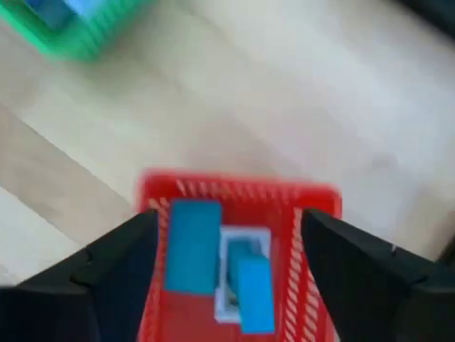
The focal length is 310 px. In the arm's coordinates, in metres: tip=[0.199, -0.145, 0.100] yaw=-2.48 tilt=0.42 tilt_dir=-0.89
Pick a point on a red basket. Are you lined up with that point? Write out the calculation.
Red basket: pixel (261, 202)
Spot straight below the gripper: (222, 206)
Error right in the picture ≈ 0.028 m
Error up in the picture ≈ 0.001 m
Picture right, in the arm's axes = (cos(yaw), sin(yaw)) = (cos(-2.48), sin(-2.48)) = (-0.789, -0.614)
Picture up, in the arm's axes = (-sin(yaw), cos(yaw)) = (0.614, -0.789)
Move = error right * picture right + error up * picture up = 0.028 * (-0.789, -0.614) + 0.001 * (0.614, -0.789) = (-0.021, -0.018) m
Goal = tip + move = (0.199, -0.145) + (-0.021, -0.018) = (0.178, -0.163) m
Distance to move = sqrt((-0.021)^2 + (-0.018)^2) = 0.028 m
Lined up (within 0.02 m)? 0.028 >= 0.02, so no
